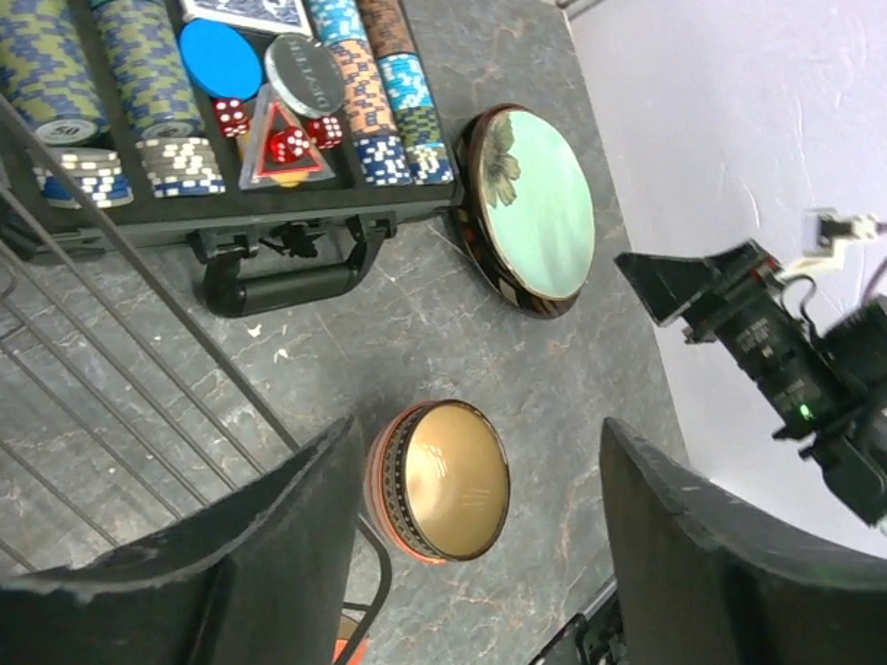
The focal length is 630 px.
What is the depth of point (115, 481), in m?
0.348
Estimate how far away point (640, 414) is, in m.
0.825
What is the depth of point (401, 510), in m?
0.402
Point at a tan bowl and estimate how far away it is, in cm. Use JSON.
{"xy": [439, 466], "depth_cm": 48.6}
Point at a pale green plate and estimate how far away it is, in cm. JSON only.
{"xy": [536, 205], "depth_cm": 65.8}
